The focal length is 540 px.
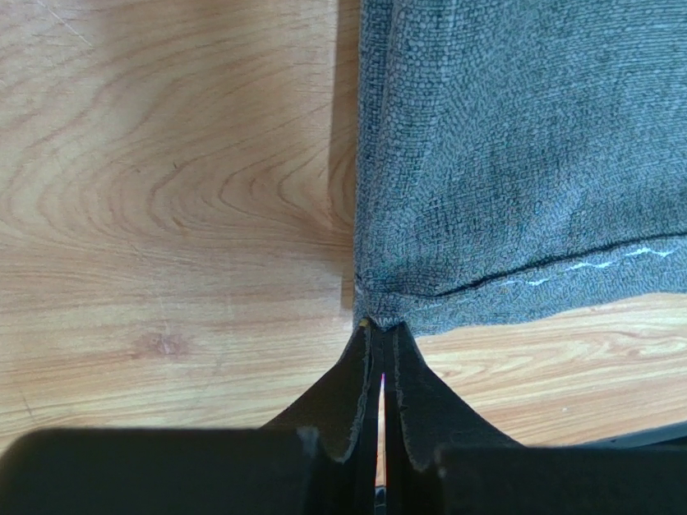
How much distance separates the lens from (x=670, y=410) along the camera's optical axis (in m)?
0.265

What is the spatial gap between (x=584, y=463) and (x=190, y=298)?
13.0 cm

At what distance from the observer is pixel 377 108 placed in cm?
11.8

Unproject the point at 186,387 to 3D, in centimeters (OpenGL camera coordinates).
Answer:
(-4.9, -4.1, -17.1)

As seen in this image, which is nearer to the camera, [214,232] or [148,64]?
[148,64]

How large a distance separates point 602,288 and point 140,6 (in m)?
0.156

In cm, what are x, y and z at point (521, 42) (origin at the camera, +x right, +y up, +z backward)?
(3.9, 4.8, -11.5)

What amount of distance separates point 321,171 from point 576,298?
0.336 feet

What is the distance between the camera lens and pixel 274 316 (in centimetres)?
15.9

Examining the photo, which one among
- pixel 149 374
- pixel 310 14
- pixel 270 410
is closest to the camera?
pixel 310 14

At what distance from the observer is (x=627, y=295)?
18.2 cm

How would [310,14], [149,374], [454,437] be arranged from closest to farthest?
1. [454,437]
2. [310,14]
3. [149,374]

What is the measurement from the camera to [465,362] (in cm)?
19.6

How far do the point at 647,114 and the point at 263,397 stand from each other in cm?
14.5

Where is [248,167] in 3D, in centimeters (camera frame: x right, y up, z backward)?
(-2.2, 2.1, -12.6)

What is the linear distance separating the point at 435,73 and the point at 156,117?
2.32 inches

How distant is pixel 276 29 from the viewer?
0.107 m

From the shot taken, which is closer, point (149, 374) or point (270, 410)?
point (149, 374)

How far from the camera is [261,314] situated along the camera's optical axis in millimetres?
157

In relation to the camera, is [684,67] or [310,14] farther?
[684,67]

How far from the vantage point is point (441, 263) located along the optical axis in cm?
14.8

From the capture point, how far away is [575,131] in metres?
0.133

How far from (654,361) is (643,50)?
158 mm
